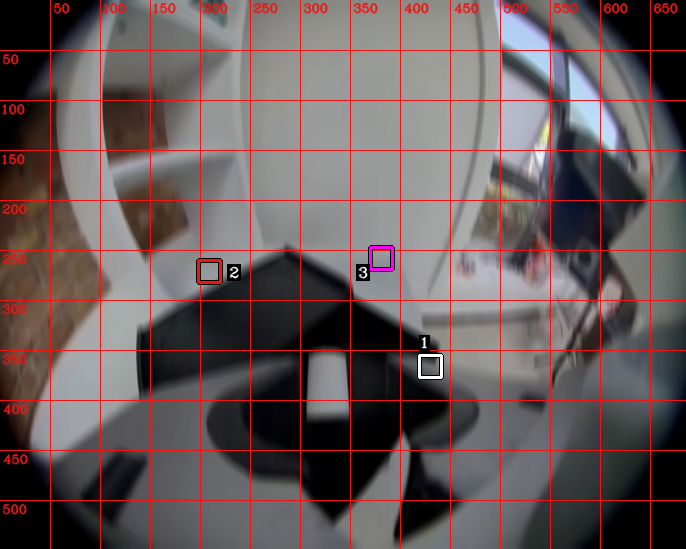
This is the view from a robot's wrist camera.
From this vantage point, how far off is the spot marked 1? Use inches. 3.0 inches
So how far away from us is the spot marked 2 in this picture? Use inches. 13.8 inches
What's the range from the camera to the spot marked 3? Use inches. 15.3 inches
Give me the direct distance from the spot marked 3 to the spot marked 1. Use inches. 12.9 inches
